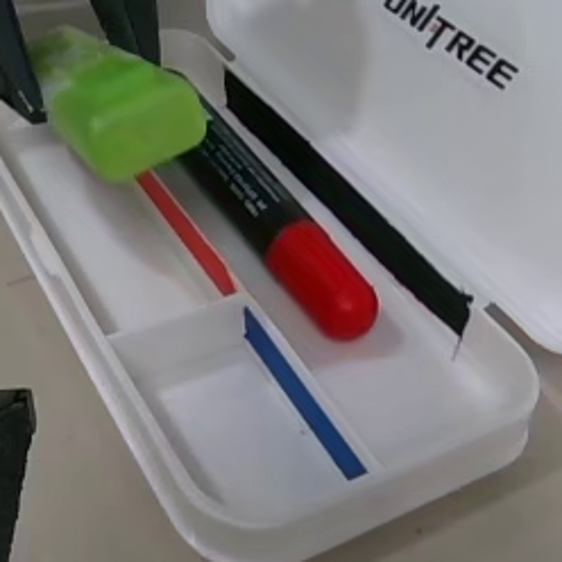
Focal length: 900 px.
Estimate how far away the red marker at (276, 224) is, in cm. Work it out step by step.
Actual span ≈ 1.6 cm
Edges: (254, 244), (298, 205)
Span in the image = √((298 - 254)² + (244 - 205)²) = 59 px
Depth = focal length · actual span / span in the image = 900 · 1.6 / 59 = 24.4 cm
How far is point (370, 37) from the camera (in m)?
0.260
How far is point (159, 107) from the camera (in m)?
0.210
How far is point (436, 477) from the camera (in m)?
0.186
